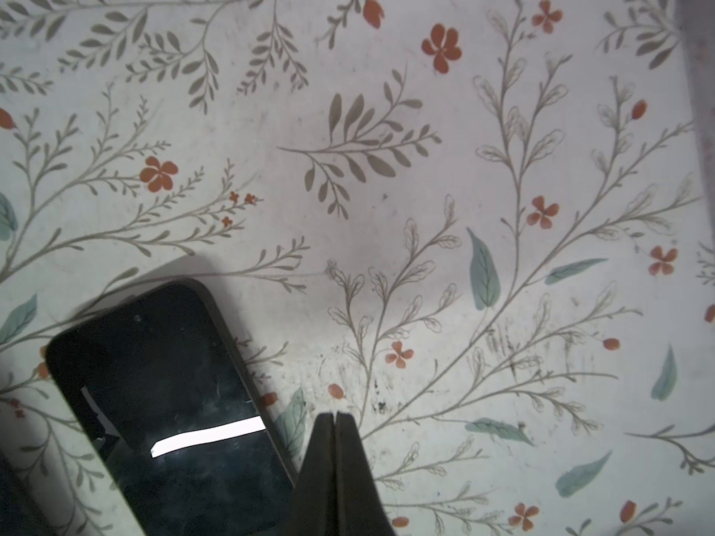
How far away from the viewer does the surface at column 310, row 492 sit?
6.4cm
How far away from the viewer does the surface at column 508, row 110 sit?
13.2cm
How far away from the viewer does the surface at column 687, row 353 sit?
15.8cm
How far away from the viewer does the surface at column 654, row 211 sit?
14.6cm
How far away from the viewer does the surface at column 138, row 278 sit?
12.2cm
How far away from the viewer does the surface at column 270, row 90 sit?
11.9cm
